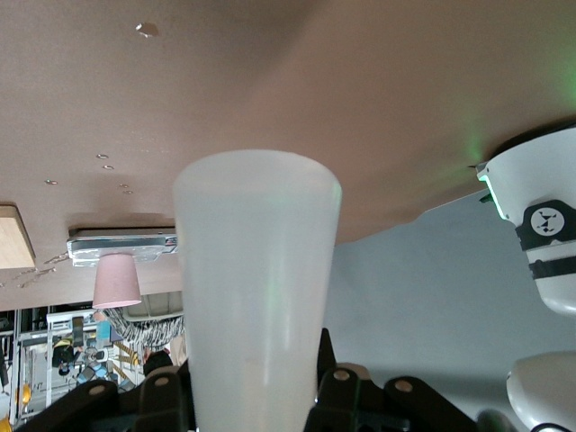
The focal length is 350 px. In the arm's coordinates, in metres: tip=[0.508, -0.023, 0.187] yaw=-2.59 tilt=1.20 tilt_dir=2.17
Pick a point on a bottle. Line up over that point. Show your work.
Bottle: at (256, 288)
Going straight down, the gripper lands at: (229, 17)
Error right in the image ~ 0.004 m
Error up in the image ~ 0.063 m (measured parallel to the ground, though from here the point appears below the landing spot)
Image right, in the arm's axes = (cos(yaw), sin(yaw)) = (cos(-2.59), sin(-2.59)) = (-0.852, -0.524)
Image up, in the arm's axes = (-sin(yaw), cos(yaw)) = (0.524, -0.852)
Move = error right * image right + error up * image up = 0.004 * (-0.852, -0.524) + 0.063 * (0.524, -0.852) = (0.030, -0.056) m
Goal = tip + move = (0.508, -0.023) + (0.030, -0.056) = (0.538, -0.079) m
Distance to move = sqrt(0.030**2 + (-0.056)**2) = 0.064 m
Already lined up (within 0.02 m)? 0.064 >= 0.02, so no
